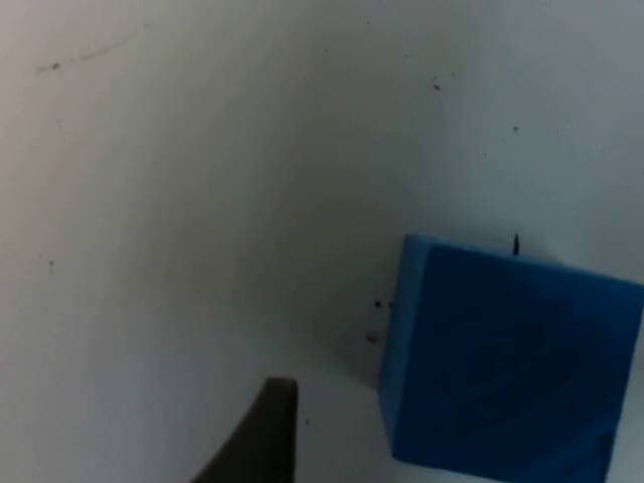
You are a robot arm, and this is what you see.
Checking: how far is the point at (277, 329) from my camera right now?
=> Around 159 millimeters.
Distance of the point at (154, 431) from the lens?
=> Around 160 millimeters.
Is the point at (234, 24) more than 300 millimeters from where the picture was taken? (Y/N)
=> N.
How far apart, point to point, are the point at (234, 24) and the point at (242, 287)?
=> Around 67 millimeters.
What depth would a depth sensor at the camera report for the point at (148, 99)?
=> Around 158 millimeters.
Say whether the point at (270, 362) is located less than 90 millimeters from the camera that shot this. (Y/N)
=> N.
Between the point at (148, 99) and the point at (472, 119), what's the distance?
=> Around 82 millimeters.
